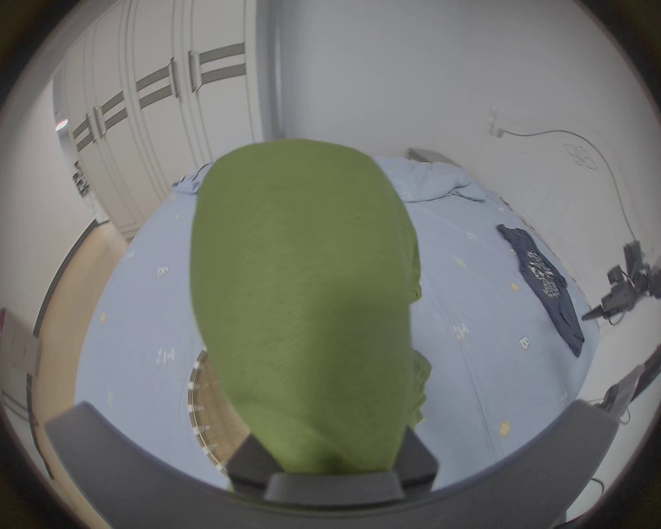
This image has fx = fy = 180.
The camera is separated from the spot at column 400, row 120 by 122.4 centimetres.
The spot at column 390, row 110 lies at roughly 115.5 centimetres from the camera.
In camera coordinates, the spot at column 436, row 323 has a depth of 33.5 centimetres.
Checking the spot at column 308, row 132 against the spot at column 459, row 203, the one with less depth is the spot at column 459, row 203.
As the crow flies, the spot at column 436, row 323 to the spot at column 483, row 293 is 20.5 centimetres.
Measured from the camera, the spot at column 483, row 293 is 38.8 centimetres away.
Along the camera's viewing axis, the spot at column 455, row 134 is 119.0 centimetres out.
